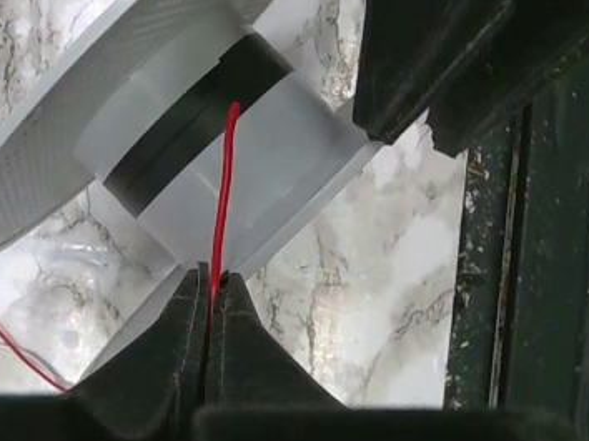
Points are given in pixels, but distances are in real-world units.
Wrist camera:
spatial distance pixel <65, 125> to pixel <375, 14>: 0.094m.
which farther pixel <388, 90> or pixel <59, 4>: Pixel <59, 4>.
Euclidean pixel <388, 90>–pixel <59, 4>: 0.254m.
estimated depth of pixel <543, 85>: 0.139m.
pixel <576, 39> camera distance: 0.127m.
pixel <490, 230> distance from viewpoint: 0.391m.
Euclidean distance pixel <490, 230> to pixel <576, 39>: 0.274m.
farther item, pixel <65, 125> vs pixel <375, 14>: Pixel <65, 125>.
